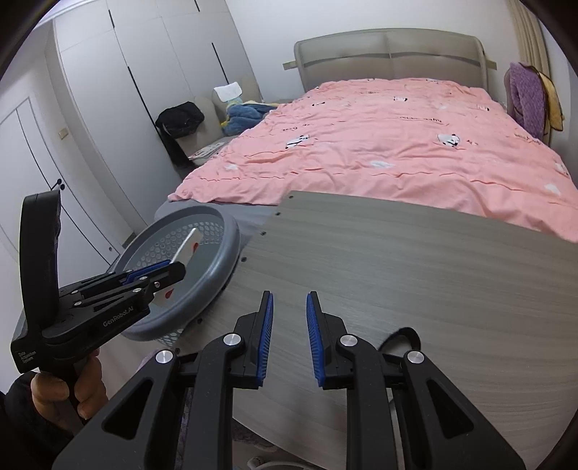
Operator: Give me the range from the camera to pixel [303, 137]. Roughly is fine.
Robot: 807mm
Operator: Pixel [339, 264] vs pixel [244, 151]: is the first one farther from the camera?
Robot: no
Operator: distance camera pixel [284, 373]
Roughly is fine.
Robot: 168mm
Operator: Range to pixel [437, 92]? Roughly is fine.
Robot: 1049mm
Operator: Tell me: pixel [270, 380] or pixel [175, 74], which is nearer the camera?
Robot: pixel [270, 380]
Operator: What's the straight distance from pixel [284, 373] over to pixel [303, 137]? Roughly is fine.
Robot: 829mm
